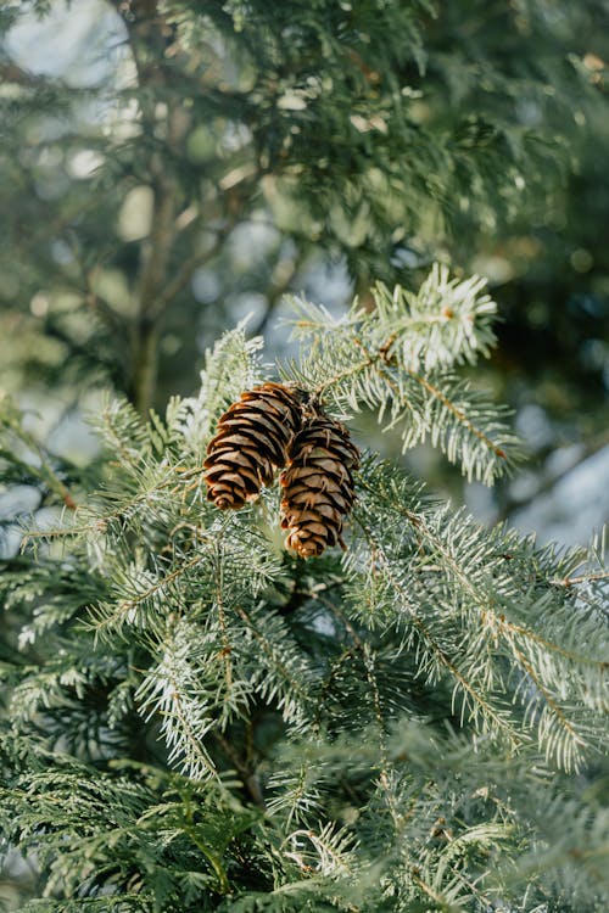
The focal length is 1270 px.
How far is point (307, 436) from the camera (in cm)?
64.6
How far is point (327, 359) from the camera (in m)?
0.661
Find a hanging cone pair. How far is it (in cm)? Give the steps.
Location: (275, 447)
Edges: (230, 407), (344, 547)
Size in the image = sqrt((344 - 230)^2 + (547 - 407)^2) = 181 px
Real size ≈ 8.9 cm
Distance = focal length * real size / size in the image = 1270 * 8.9 / 181 = 62.4 cm
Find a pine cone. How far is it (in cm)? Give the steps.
Location: (318, 486)
Edges: (307, 556), (327, 416)
Size in the image = sqrt((327 - 307)^2 + (556 - 416)^2) = 141 px
Real size ≈ 7.1 cm
Distance = focal length * real size / size in the image = 1270 * 7.1 / 141 = 64.0 cm
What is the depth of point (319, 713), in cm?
66.6
